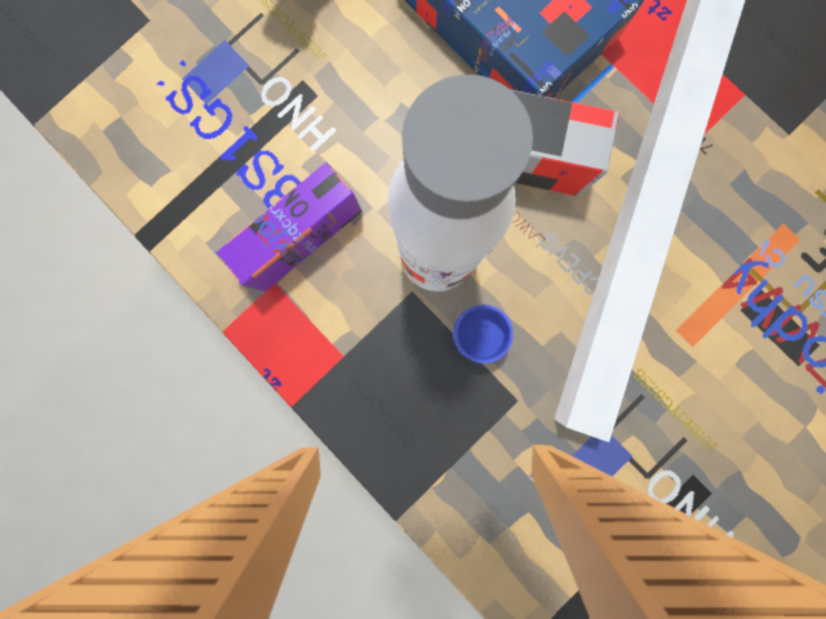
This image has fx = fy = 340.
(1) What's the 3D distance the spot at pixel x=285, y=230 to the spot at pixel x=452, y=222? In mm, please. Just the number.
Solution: 111
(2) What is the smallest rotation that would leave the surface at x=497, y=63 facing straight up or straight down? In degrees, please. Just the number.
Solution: 90
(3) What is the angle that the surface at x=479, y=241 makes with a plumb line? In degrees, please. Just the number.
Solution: 19
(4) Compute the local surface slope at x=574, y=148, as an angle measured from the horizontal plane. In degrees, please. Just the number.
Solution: 0
